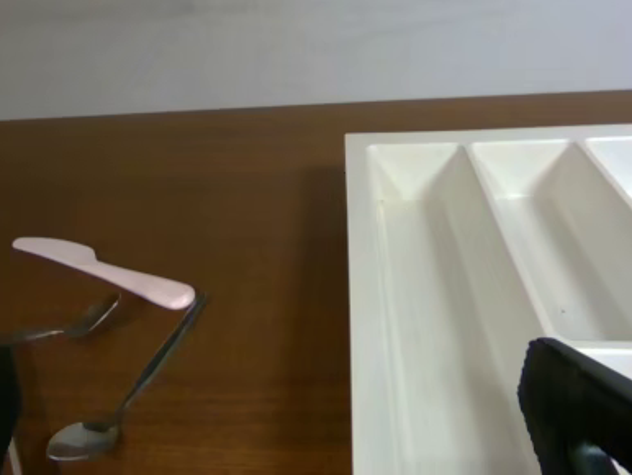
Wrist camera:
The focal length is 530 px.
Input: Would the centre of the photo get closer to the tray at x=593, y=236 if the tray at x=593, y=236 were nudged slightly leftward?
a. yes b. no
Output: a. yes
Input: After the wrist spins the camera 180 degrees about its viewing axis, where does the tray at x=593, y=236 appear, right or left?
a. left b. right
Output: a. left
